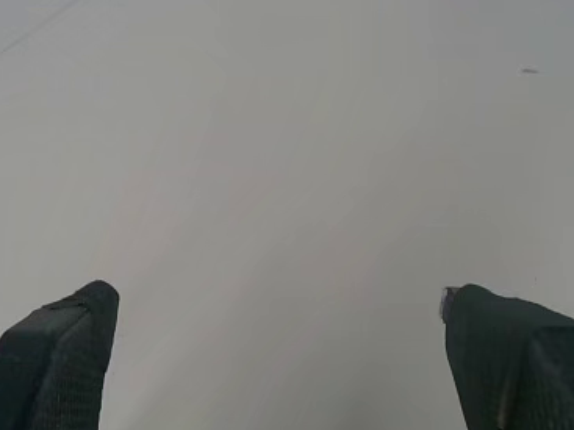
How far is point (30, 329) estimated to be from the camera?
0.246 ft

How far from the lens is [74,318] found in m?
0.081

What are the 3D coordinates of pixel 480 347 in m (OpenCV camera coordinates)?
(0.027, 0.019, 0.088)

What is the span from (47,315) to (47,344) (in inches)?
0.43

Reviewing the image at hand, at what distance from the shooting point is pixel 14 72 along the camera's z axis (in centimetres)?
29.4

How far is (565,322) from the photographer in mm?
79

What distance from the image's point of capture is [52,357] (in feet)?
0.228

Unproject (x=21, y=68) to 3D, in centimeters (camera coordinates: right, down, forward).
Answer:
(-13.0, -7.2, 29.6)

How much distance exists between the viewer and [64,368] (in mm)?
71

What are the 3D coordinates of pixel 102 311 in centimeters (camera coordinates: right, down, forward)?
(-2.8, 1.5, 9.1)

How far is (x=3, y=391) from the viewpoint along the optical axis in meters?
0.064

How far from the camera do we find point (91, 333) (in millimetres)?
85

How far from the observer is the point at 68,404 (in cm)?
7.2
